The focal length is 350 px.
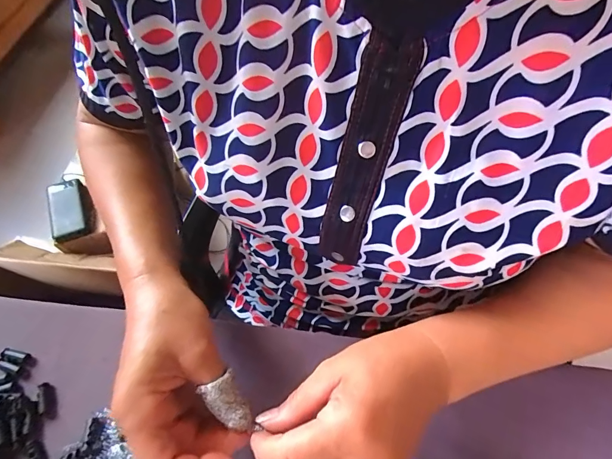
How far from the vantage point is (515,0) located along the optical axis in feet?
0.502

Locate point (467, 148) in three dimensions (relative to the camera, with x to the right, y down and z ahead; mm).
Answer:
(90, -45, 194)

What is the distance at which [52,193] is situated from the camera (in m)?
0.818

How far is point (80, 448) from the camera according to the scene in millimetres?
273

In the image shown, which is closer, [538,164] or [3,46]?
[538,164]

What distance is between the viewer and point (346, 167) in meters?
0.217

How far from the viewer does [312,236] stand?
0.826 ft

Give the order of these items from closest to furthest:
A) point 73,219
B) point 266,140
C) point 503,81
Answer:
point 503,81 < point 266,140 < point 73,219

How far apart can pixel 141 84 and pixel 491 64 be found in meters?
0.242

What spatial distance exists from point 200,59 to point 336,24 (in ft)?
0.278

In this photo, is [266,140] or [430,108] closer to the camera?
[430,108]

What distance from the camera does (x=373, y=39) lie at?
0.575 feet

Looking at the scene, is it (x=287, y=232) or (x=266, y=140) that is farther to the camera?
(x=287, y=232)

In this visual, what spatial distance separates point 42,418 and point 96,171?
0.213 metres

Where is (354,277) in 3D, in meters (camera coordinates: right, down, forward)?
(0.040, 0.040, 0.292)

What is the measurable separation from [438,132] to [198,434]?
0.782ft

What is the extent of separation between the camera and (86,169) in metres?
0.325

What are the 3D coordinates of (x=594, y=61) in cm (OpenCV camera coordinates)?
(12.8, -7.5, 15.5)

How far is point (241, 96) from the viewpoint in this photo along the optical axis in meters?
0.214

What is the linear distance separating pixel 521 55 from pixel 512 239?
0.327 ft

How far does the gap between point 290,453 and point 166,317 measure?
0.370 ft

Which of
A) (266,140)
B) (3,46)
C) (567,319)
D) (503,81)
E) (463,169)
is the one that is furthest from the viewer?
(3,46)

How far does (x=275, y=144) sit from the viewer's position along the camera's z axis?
0.224 metres
